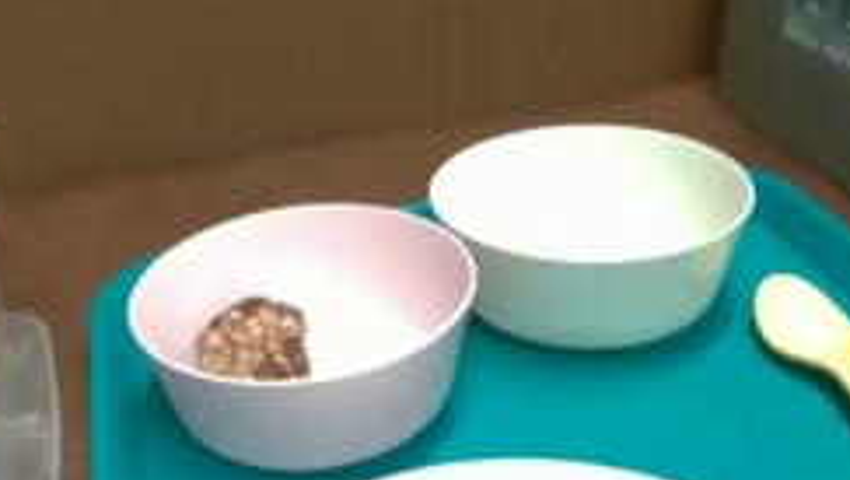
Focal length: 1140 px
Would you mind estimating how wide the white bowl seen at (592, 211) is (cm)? About 9.3 centimetres, judging by the image.
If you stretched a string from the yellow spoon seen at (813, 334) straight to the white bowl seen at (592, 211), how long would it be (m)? Roughly 0.112 metres.
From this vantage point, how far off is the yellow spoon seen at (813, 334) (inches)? The camera is 15.3 inches from the yellow spoon seen at (813, 334).
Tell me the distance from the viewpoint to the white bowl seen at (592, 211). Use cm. The camera is 47.5 centimetres from the white bowl seen at (592, 211).
